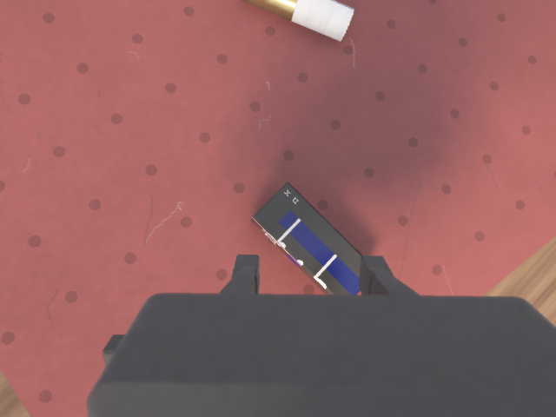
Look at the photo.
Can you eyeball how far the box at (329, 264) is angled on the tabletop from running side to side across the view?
approximately 44°
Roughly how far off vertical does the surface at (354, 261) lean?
approximately 90°
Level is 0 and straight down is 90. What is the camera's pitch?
approximately 79°
